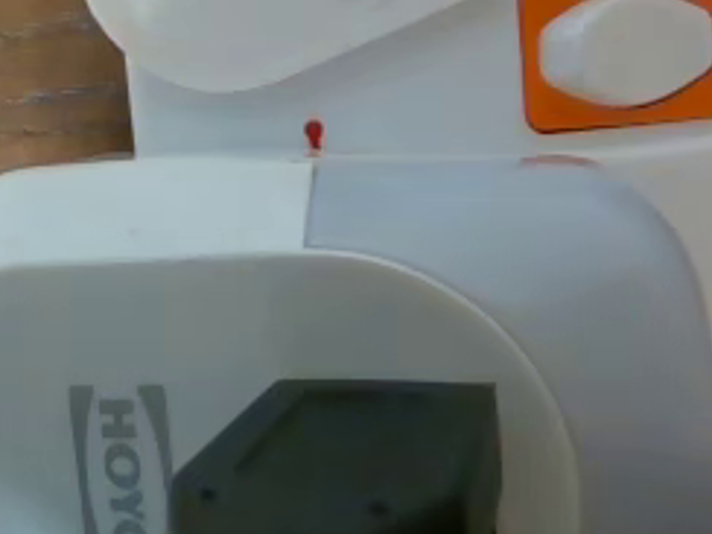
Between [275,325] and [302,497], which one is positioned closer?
[302,497]

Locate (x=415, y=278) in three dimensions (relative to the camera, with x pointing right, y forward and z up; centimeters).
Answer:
(0.4, 7.1, -0.1)

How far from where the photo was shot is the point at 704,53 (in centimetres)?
10.1

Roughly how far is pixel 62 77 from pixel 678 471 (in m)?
0.095

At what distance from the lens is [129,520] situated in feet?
0.252

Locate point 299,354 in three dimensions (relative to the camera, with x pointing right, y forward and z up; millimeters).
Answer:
(-4, 71, -6)

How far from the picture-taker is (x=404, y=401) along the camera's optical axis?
0.066 m

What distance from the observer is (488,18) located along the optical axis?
0.097 meters

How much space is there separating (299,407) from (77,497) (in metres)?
0.025

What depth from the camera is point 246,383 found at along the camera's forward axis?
0.072 m

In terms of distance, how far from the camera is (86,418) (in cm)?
7.5

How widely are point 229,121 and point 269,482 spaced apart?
0.058 metres

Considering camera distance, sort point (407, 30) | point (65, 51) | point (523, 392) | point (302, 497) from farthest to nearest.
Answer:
point (65, 51) > point (407, 30) > point (523, 392) > point (302, 497)

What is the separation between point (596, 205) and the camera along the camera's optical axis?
7.7 cm

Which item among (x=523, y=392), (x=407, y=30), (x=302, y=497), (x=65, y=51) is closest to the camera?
(x=302, y=497)

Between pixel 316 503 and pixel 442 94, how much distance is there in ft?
0.195

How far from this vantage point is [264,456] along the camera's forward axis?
55mm

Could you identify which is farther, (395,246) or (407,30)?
(407,30)

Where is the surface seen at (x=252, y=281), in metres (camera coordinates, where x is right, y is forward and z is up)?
(-0.008, 0.071, -0.001)

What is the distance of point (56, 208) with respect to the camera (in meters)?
0.077

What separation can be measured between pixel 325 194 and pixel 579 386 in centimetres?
2.3

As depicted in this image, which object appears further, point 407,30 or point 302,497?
point 407,30
